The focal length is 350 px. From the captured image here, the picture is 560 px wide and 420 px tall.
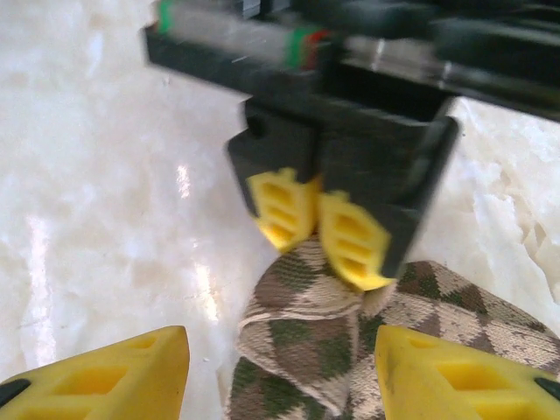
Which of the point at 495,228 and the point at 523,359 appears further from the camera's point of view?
the point at 495,228

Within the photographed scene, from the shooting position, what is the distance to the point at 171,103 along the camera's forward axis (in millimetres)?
175

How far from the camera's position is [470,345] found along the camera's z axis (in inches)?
5.95

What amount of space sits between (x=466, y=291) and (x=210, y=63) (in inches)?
6.20

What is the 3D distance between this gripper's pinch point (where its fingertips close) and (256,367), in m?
0.026

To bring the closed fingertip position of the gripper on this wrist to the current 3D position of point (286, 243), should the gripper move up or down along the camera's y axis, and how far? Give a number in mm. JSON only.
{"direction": "up", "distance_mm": 24}

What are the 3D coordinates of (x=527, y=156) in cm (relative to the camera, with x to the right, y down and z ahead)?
(16.0, -3.7, 22.0)

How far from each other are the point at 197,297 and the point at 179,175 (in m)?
0.058

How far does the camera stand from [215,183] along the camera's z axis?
16.5 cm

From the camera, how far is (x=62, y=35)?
0.175 metres

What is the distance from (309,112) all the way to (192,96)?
0.129 metres

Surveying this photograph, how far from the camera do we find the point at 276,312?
0.114 m

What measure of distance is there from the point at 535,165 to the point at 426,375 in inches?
8.38

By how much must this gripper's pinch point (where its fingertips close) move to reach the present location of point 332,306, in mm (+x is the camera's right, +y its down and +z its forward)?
(17, -5, 19)

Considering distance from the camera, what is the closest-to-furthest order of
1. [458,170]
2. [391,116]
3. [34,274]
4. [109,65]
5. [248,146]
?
[391,116] → [248,146] → [34,274] → [109,65] → [458,170]

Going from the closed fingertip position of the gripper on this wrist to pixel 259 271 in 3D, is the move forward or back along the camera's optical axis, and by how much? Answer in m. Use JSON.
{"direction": "forward", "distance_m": 0.062}

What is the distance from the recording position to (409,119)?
0.212 ft

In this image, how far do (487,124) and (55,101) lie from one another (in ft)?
0.819

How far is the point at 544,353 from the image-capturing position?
154 millimetres

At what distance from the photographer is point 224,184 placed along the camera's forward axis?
166 millimetres

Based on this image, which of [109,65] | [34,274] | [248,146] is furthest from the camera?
[109,65]

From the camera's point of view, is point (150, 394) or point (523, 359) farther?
point (523, 359)

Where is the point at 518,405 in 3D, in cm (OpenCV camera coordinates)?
(4.1, 3.3, 5.9)

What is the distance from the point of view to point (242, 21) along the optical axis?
0.217 feet

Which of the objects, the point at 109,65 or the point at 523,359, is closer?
the point at 523,359

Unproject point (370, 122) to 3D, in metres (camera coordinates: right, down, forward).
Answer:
(0.016, -0.017, 0.062)
